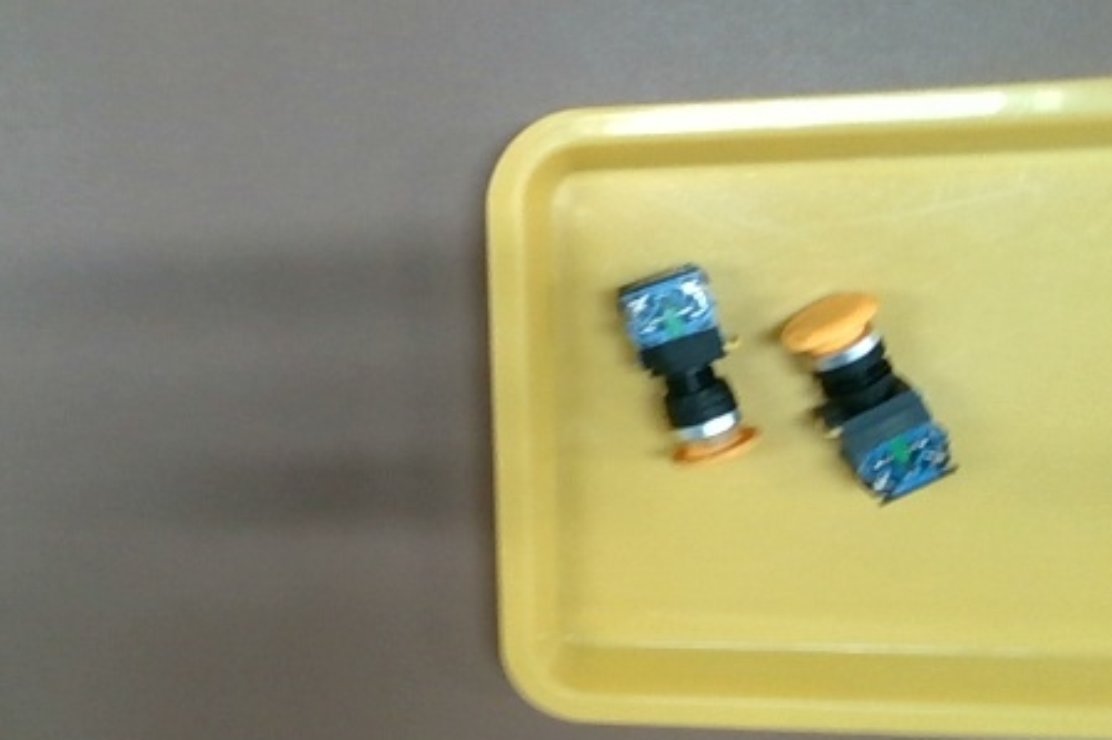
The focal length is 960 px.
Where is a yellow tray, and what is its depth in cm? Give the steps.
Pixel: (1024, 223)
Edges: (848, 97), (848, 728)
Span in pixels = 728 - 97 = 631 px
Actual span ≈ 26.3 cm
Depth = focal length * actual span / span in pixels = 960 * 26.3 / 631 = 40.0 cm
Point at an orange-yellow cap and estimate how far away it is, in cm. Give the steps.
Pixel: (838, 322)
Edges: (794, 350), (872, 298)
Span in pixels = sqrt((872 - 794)^2 + (350 - 298)^2) = 94 px
Actual span ≈ 3.5 cm
Depth = focal length * actual span / span in pixels = 960 * 3.5 / 94 = 35.7 cm
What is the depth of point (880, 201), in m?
0.382
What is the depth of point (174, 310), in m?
0.438
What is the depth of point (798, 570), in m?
0.426
